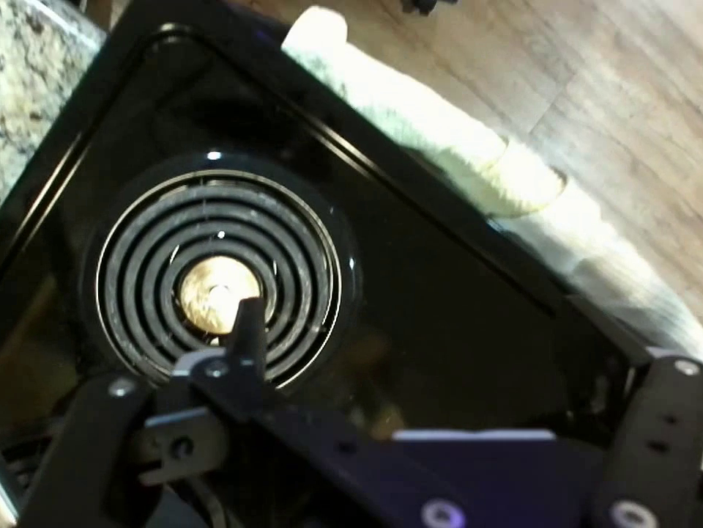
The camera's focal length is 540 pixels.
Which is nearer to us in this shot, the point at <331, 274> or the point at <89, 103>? the point at <89, 103>
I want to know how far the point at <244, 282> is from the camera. 357 mm
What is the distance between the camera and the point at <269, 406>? 97 mm
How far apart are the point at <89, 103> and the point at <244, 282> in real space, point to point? 146 mm
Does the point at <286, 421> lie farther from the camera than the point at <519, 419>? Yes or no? no
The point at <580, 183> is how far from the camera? 1466 mm
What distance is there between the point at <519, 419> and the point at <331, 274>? 211 mm
